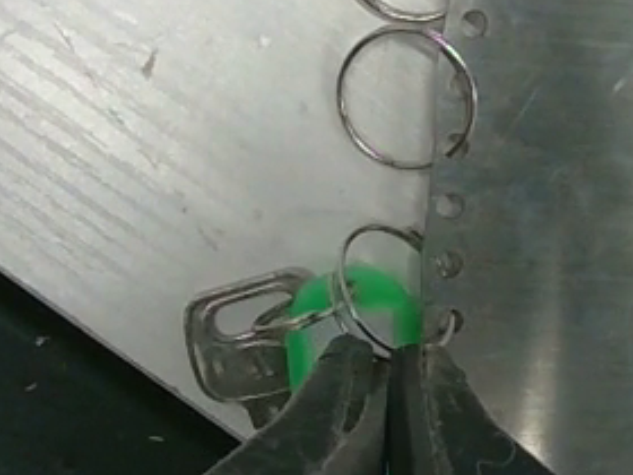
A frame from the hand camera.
- From the camera, how far is the spot at pixel column 525, row 442? Round it. Tell me briefly.
- Somewhere near 0.17 m.
- Work out how far the spot at pixel column 89, row 37 is from the camera's viewpoint. Round it. Tell me briefly.
- The spot at pixel column 89, row 37 sits about 0.16 m away.
- what is distance of the spot at pixel column 347, row 96 to the camera
Round it. Tell me briefly.
- Estimated at 0.16 m.
- Need depth of the spot at pixel column 211, row 297 from the camera. Round it. Tell me briefly.
- About 0.17 m from the camera.
- I want to know how far the spot at pixel column 84, row 322 is from the camera. Round it. Tell me briefly.
- The spot at pixel column 84, row 322 sits about 0.17 m away.
- If you stretched a string from the spot at pixel column 188, row 197 straight to the spot at pixel column 525, row 442, how long would it be? Round it. Tell me briefly.
- Looks like 0.07 m.
- Depth estimate for the spot at pixel column 188, row 197, please. Round it. Tell me briefly.
- That's 0.16 m.
